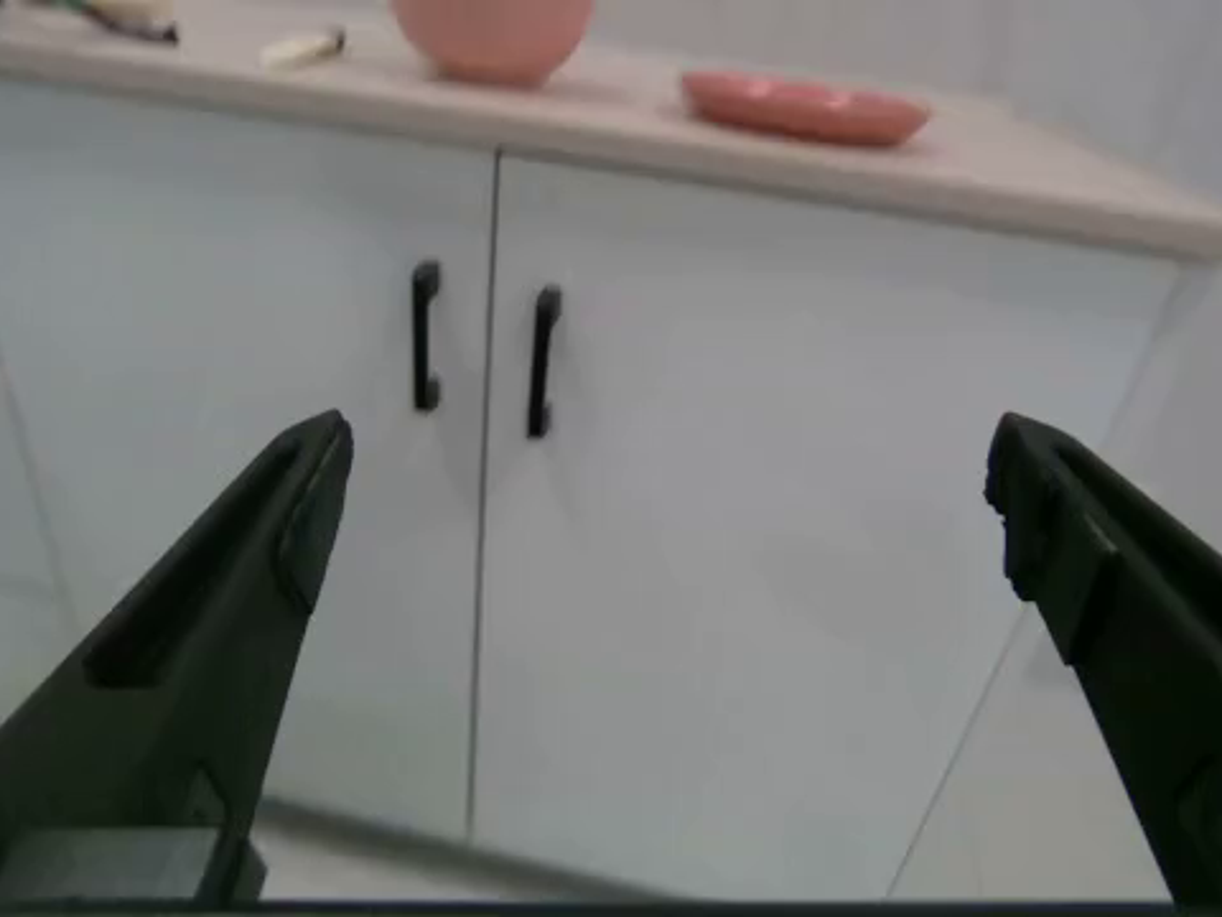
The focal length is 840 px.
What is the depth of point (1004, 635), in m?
0.57
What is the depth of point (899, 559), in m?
0.55
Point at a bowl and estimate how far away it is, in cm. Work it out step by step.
Pixel: (500, 42)
Edges: (411, 43), (579, 43)
Span in the image = 579 - 411 = 168 px
True span: about 10.9 cm
Depth = focal length * true span / span in the image = 840 * 10.9 / 168 = 54.5 cm
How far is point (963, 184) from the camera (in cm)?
43.4
